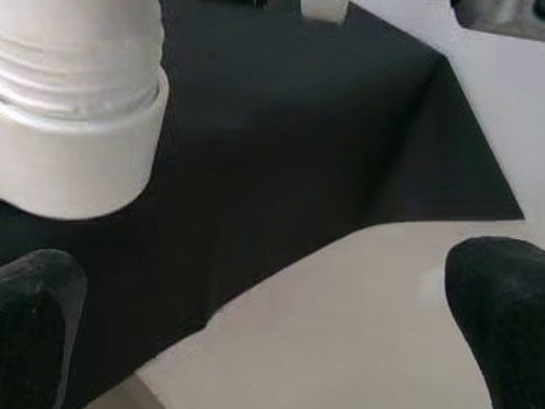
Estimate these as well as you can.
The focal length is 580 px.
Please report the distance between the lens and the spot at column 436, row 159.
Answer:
Somewhere near 367 millimetres.
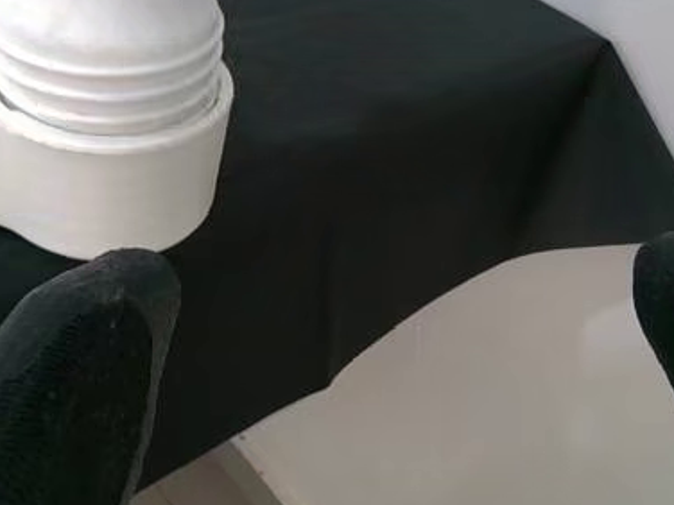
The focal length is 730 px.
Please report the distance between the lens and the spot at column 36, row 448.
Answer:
Somewhere near 66 millimetres.
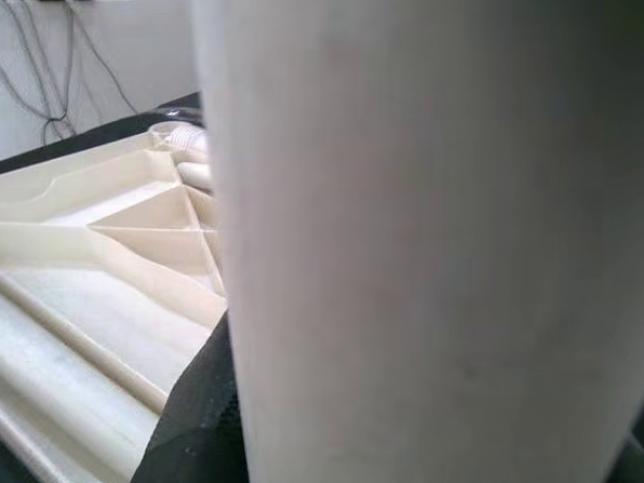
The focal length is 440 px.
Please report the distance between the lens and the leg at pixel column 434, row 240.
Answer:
Somewhere near 50 millimetres.
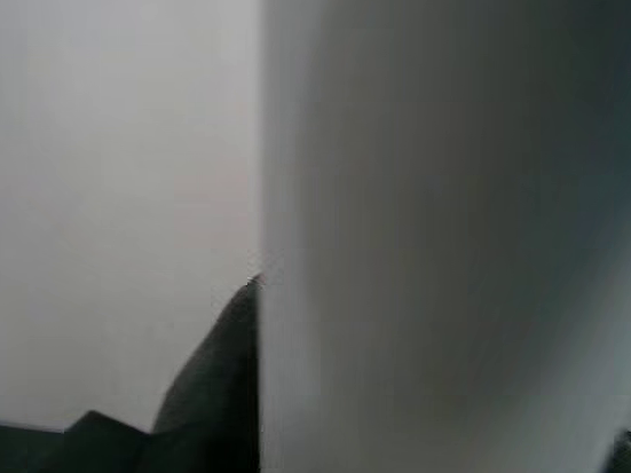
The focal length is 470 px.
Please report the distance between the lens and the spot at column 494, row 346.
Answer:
Somewhere near 84 millimetres.
